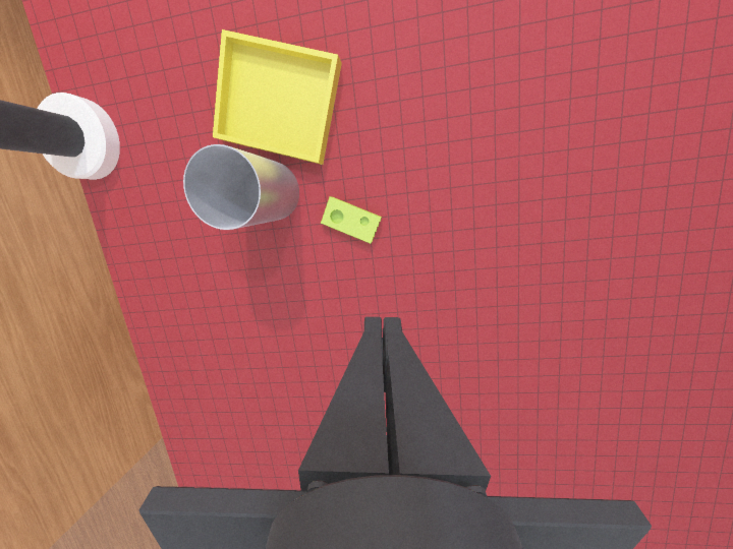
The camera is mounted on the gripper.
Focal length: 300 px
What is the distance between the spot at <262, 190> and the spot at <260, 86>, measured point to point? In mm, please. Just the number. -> 144
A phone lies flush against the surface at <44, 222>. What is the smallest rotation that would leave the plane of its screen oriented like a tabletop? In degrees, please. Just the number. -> 90
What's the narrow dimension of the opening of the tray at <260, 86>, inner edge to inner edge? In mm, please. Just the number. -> 89
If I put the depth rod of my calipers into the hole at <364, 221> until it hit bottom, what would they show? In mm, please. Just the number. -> 5
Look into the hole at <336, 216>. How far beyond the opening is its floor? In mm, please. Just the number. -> 8
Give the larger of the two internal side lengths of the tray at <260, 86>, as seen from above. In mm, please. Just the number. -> 108
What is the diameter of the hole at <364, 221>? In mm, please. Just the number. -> 10
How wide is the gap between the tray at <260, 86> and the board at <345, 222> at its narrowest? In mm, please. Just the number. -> 35
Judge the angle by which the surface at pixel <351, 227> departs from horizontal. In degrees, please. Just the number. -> 0
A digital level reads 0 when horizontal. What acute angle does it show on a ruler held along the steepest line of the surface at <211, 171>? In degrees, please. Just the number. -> 89
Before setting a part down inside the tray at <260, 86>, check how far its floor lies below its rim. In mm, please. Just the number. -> 13
